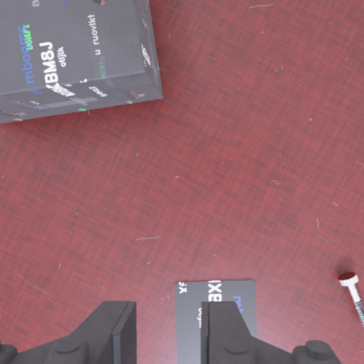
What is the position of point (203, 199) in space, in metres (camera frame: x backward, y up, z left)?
(-0.228, -0.011, -0.014)

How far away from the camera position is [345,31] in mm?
216

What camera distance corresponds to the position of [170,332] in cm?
23.4

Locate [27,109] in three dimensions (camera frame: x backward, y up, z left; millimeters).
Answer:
(-208, 42, 89)

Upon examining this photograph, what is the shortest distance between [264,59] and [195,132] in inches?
2.55

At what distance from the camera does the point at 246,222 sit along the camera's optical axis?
0.744ft

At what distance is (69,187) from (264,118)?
0.449 feet

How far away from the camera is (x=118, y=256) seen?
23.5 centimetres

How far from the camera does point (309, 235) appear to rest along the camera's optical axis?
8.81 inches

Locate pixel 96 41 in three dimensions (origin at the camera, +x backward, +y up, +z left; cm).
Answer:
(-16.5, 6.6, 4.0)

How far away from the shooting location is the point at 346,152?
220 mm

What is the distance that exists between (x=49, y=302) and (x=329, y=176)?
0.20m

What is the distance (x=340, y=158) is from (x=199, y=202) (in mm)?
96

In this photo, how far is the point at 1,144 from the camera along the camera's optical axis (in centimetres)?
23.8

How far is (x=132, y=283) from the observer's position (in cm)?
23.5

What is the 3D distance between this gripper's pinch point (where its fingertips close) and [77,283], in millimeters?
159

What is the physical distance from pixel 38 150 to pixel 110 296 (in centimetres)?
10.8

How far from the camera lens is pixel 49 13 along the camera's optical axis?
0.547 ft

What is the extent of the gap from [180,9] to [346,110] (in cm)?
12.6
